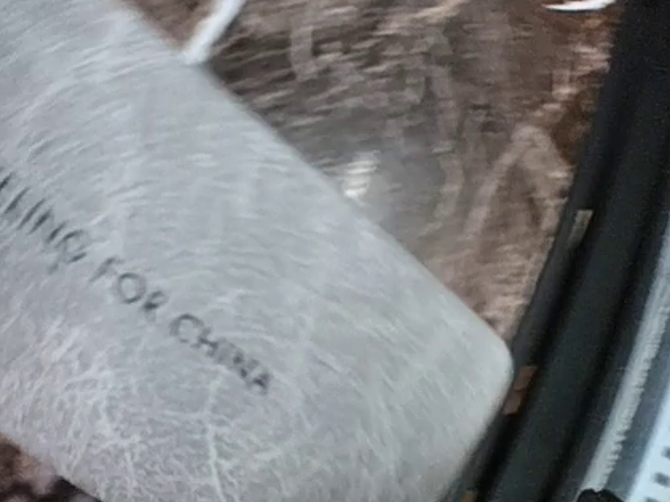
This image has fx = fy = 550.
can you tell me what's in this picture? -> a blurry close-up of a scratchy-looking grey object with rounded corners and dark printed letters, lying over a brownish surface with a curved black edge on the right.
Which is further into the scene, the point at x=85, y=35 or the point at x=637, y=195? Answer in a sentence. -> The point at x=637, y=195 is further.
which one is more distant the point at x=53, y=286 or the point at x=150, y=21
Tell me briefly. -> Probably the point at x=150, y=21.
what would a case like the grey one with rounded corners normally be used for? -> a case like that is normally used to hold and protect something kept inside it.
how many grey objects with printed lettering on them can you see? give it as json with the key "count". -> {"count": 1}
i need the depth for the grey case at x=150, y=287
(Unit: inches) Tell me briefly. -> Roughly 3.1 inches from the viewpoint.
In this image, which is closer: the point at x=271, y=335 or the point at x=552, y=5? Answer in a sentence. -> The point at x=271, y=335 is nearer.
